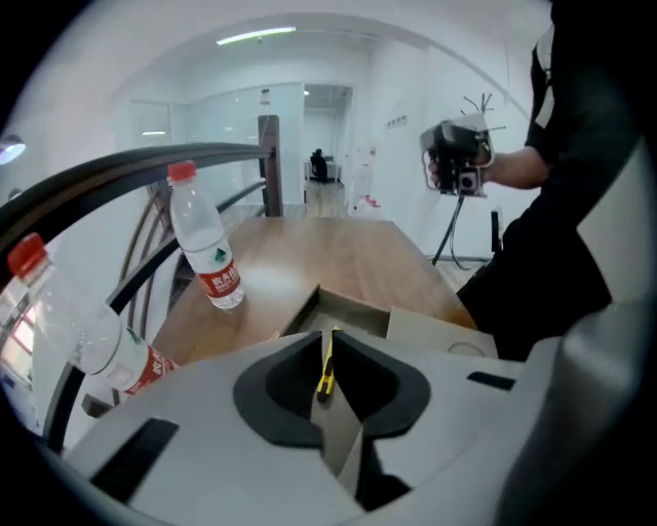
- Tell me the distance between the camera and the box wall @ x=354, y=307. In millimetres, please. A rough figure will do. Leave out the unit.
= 260
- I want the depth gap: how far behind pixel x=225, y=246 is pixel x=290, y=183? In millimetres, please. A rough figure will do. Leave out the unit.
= 2843
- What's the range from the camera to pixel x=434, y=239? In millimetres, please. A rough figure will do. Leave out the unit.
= 1704
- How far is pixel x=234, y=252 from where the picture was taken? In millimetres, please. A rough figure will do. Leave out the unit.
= 406
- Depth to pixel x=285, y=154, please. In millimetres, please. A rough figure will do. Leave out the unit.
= 2704
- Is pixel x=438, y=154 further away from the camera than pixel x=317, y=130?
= nope
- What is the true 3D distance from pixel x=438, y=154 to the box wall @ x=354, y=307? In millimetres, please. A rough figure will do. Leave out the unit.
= 287
